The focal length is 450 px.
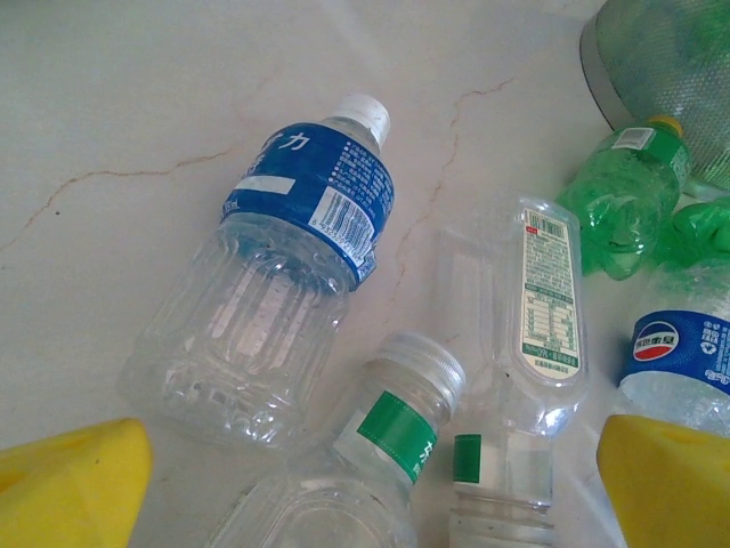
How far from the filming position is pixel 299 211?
157 millimetres

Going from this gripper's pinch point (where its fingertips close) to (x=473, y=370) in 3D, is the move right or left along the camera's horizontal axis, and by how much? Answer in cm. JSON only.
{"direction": "right", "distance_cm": 4.3}

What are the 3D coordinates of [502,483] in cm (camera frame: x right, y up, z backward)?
(5.3, -8.1, -17.2)

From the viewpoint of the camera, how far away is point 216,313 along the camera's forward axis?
0.14 meters

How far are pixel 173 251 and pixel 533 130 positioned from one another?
261 mm

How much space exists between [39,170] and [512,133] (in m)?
0.28

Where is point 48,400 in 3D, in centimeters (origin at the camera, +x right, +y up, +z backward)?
(-11.4, -4.5, -15.9)

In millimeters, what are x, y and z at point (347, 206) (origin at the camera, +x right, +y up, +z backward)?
(-7, 25, -165)

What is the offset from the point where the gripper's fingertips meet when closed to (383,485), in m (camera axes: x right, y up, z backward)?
(0.004, -0.033, -0.050)

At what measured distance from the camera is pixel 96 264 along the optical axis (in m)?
0.18

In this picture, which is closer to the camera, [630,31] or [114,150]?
[114,150]

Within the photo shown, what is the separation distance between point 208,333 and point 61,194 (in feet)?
0.34

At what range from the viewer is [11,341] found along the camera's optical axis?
0.16m

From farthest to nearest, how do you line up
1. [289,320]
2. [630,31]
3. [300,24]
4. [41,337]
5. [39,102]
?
[630,31] > [300,24] > [39,102] > [41,337] > [289,320]

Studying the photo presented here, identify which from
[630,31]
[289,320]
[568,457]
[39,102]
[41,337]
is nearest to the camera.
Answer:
[289,320]

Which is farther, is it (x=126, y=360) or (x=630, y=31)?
(x=630, y=31)

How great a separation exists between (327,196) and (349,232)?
0.049ft

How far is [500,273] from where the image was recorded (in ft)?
0.64

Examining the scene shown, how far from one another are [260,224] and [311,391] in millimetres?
82

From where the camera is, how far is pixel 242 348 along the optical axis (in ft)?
0.45

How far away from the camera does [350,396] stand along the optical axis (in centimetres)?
17.0

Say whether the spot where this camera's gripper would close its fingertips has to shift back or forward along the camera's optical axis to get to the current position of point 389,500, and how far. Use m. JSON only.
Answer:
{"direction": "forward", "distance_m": 0.049}

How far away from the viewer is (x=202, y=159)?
0.22 meters

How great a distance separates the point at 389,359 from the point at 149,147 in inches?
5.78

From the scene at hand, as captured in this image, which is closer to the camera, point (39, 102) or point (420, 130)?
point (39, 102)

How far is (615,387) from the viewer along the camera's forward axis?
0.27 meters

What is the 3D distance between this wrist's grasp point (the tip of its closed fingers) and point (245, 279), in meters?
0.07
